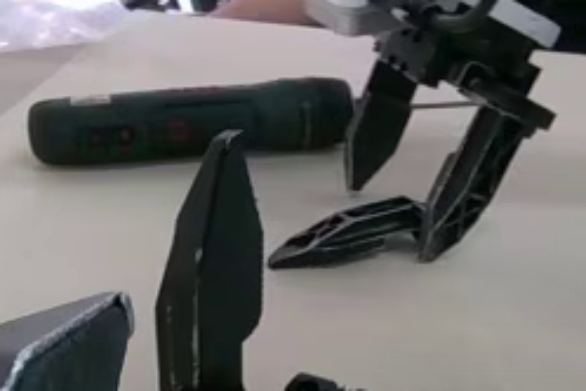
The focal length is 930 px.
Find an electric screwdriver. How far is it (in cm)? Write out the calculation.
Pixel: (302, 114)
Edge pixels: (188, 91), (193, 156)
Span in the image = sqrt((193 - 188)^2 + (156 - 91)^2) = 65 px
True span ≈ 3.5 cm
Distance = focal length * true span / span in the image = 930 * 3.5 / 65 = 50.1 cm
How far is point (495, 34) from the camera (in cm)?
35.5
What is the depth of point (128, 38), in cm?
67.5
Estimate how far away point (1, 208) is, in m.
0.441
